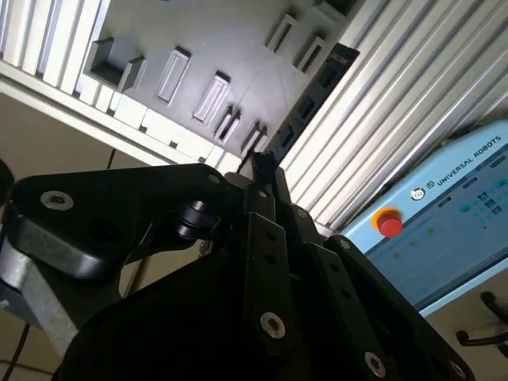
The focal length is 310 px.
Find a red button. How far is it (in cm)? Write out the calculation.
Location: (390, 225)
Edges: (384, 214), (395, 236)
Span in pixels = sqrt((395 - 384)^2 + (236 - 214)^2) = 25 px
True span: about 3.0 cm
Depth = focal length * true span / span in pixels = 310 * 3.0 / 25 = 37.2 cm
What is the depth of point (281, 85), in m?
0.341
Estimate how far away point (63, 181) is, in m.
0.077
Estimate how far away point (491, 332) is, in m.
1.845
